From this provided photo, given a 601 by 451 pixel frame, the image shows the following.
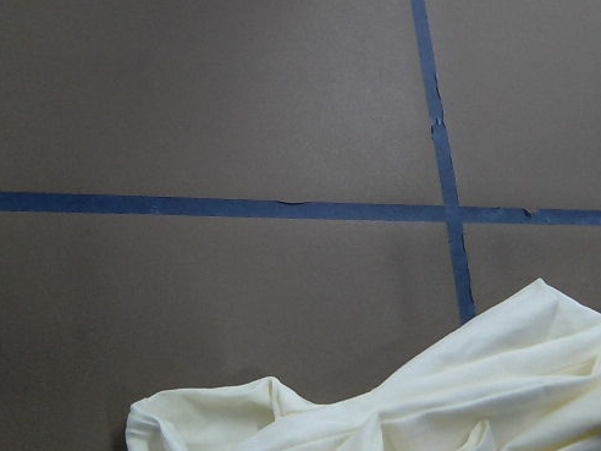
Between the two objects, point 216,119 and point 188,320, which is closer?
point 188,320

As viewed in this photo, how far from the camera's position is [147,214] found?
11.39 inches

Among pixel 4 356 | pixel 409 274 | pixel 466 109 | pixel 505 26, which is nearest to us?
pixel 4 356

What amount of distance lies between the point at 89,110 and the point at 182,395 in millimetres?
156

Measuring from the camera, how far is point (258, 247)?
296mm

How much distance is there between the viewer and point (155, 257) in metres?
0.282

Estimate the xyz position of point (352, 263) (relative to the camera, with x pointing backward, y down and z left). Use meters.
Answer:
(-0.304, 0.020, -0.028)

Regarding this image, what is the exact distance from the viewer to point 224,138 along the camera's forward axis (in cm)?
31.2

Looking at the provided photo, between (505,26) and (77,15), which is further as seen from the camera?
(505,26)

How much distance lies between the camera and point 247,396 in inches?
10.21

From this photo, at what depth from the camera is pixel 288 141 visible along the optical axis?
1.051ft

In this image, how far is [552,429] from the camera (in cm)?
25.6

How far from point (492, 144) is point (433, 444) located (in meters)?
0.187

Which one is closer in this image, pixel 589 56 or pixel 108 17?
pixel 108 17

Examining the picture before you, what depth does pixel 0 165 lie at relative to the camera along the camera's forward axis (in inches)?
11.13

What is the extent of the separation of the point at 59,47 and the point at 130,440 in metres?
0.210

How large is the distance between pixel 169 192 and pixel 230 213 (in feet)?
0.109

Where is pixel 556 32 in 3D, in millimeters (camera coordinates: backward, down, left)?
(-396, -135, -179)

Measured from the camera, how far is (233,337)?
0.277 metres

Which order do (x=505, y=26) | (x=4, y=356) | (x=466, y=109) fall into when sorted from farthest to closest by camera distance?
(x=505, y=26) > (x=466, y=109) > (x=4, y=356)

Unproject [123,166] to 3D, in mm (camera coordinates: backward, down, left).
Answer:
(-296, -30, 91)

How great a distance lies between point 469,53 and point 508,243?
13.2 centimetres
